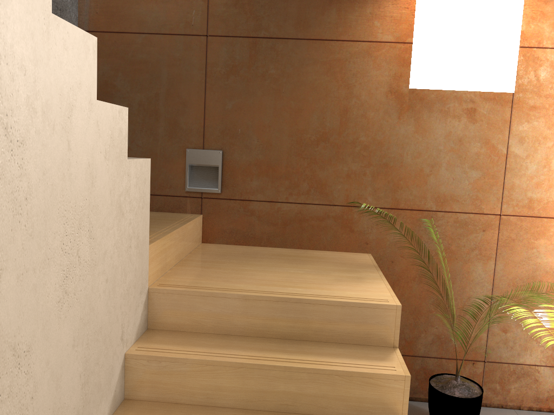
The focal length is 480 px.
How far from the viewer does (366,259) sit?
2782 millimetres

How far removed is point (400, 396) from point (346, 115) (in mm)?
1668

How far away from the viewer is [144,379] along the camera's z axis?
179 centimetres

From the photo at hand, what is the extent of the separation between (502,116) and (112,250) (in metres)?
2.31

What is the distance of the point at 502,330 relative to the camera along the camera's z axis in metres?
2.93

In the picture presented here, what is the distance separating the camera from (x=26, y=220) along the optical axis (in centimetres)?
111

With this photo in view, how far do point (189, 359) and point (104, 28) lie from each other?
2.12 meters

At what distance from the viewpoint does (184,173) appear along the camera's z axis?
2959mm

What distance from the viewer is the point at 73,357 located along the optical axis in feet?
4.53

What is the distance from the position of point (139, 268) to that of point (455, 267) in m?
1.92

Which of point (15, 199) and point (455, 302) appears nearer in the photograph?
point (15, 199)

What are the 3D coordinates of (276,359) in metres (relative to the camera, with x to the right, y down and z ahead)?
(0.00, 0.57, 1.80)

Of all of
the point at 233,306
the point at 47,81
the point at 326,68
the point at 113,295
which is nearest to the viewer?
the point at 47,81

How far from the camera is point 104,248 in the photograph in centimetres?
155

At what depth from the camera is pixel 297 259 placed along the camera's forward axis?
2677mm

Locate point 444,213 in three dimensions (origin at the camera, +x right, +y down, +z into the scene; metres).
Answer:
(1.01, 0.03, 2.88)

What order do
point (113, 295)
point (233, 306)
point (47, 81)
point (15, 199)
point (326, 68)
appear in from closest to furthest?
point (15, 199) < point (47, 81) < point (113, 295) < point (233, 306) < point (326, 68)

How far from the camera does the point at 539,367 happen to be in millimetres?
2945

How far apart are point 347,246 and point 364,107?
84cm

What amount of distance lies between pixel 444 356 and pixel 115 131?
7.90 feet

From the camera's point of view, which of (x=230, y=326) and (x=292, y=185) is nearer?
(x=230, y=326)

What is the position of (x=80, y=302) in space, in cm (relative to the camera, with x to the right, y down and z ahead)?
(-57, 28, 140)

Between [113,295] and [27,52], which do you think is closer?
[27,52]
